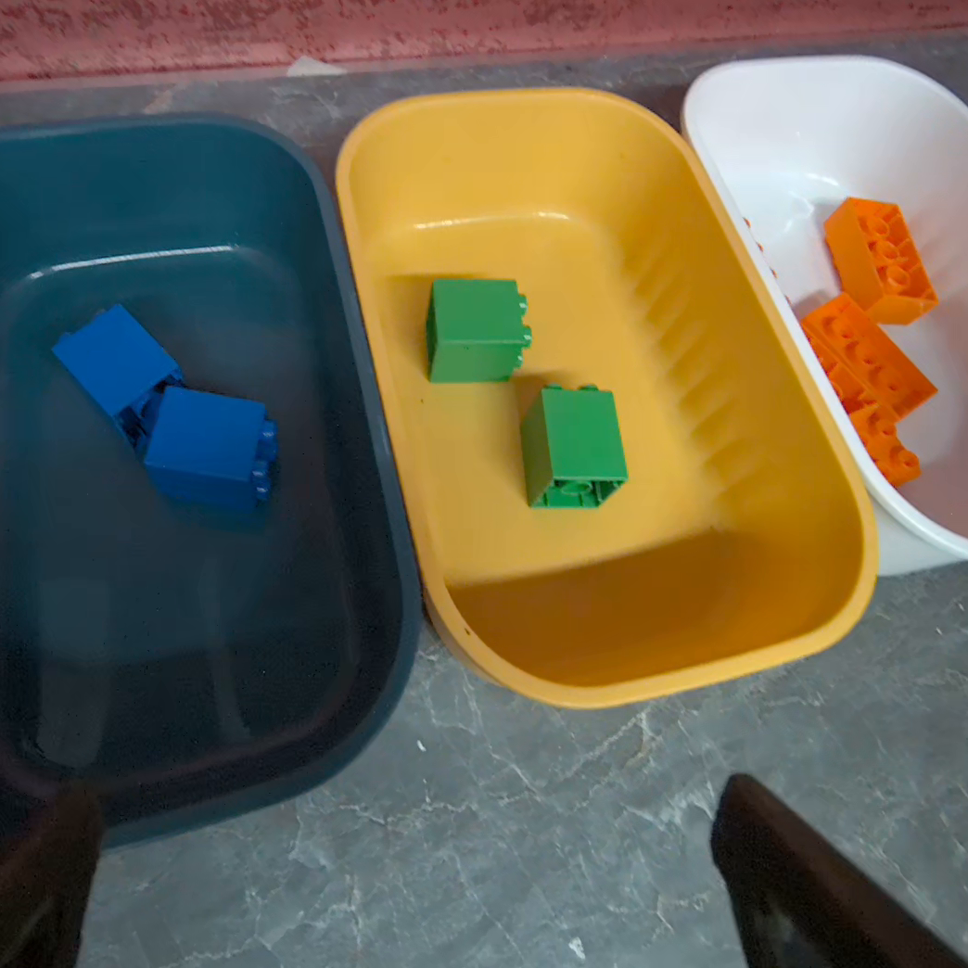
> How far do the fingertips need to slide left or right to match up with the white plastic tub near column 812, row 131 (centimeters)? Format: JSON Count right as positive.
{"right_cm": 23.3}
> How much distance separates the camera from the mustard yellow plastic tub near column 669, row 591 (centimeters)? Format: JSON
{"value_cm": 26.6}
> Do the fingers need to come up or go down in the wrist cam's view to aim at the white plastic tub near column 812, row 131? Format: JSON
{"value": "up"}
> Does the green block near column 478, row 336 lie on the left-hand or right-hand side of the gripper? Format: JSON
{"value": "right"}
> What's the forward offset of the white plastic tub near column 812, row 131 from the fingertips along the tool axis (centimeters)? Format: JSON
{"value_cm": 32.8}
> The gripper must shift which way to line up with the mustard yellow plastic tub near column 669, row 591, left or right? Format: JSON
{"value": "right"}
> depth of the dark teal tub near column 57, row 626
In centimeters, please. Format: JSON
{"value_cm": 23.4}
